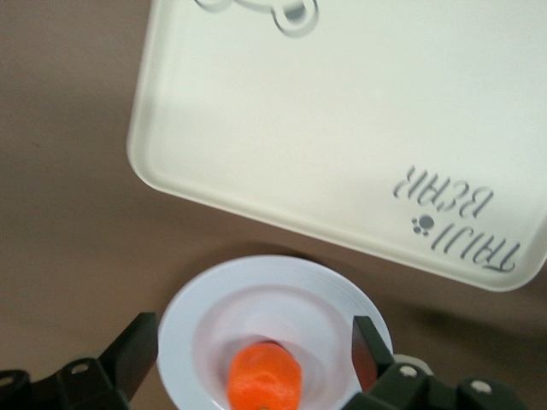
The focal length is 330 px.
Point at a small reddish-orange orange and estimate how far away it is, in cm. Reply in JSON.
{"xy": [265, 379], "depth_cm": 29.3}
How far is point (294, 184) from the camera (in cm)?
29.6
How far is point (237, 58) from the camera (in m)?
0.273
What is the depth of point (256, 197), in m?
0.302
